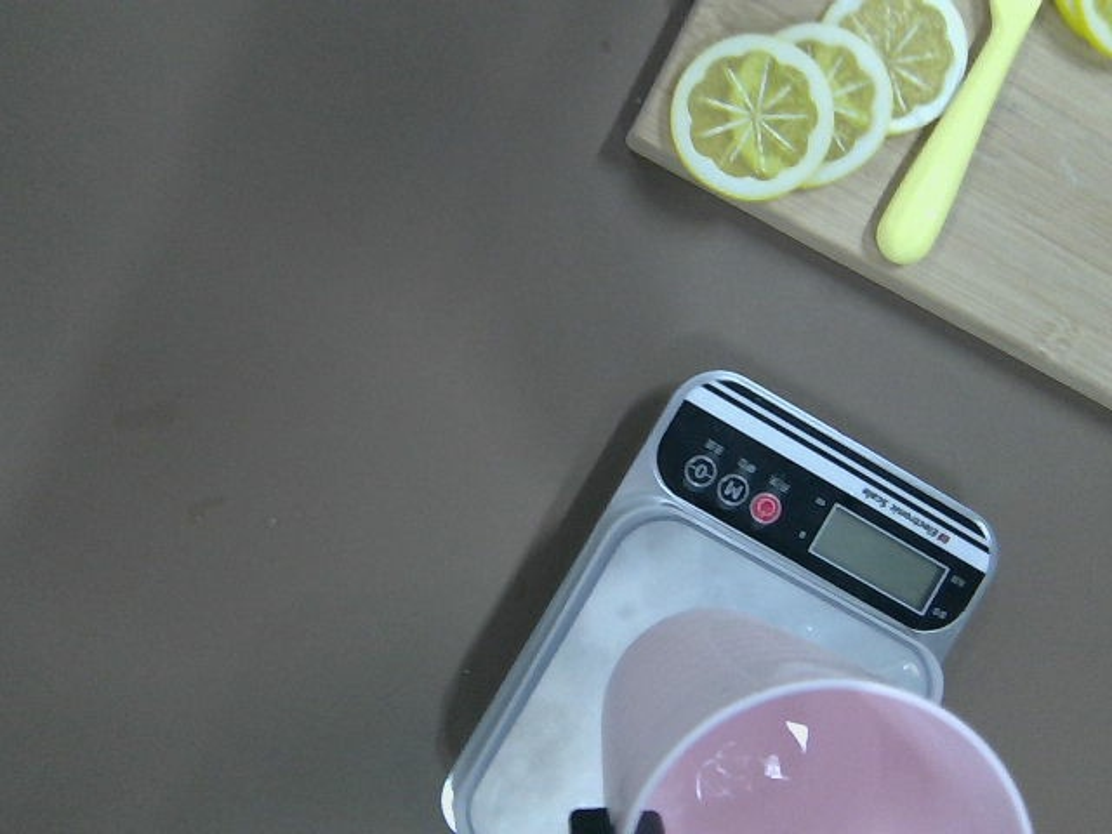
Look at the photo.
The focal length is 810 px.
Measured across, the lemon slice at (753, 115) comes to 58mm.
